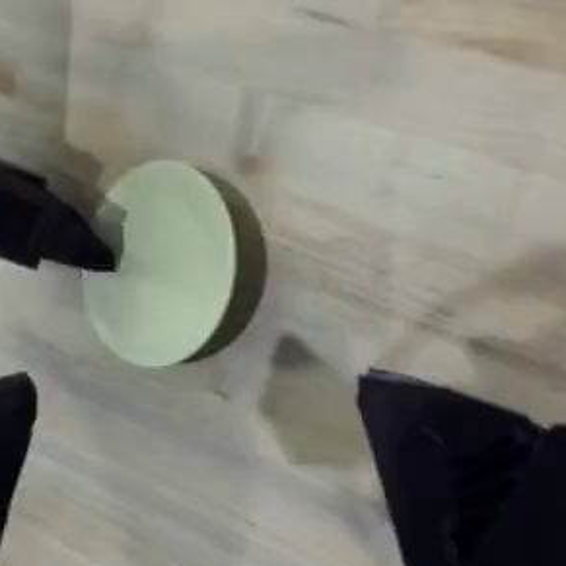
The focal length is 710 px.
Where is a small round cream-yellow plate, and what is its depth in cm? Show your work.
Pixel: (158, 302)
Edges: (142, 366), (185, 164)
Size in the image = √((185 - 142)² + (366 - 164)²) = 207 px
Actual size ≈ 11.4 cm
Distance from the camera = focal length · actual size / size in the image = 710 · 11.4 / 207 = 39.1 cm
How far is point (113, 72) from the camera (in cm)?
42.2
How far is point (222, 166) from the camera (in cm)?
40.0
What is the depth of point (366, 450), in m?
0.38
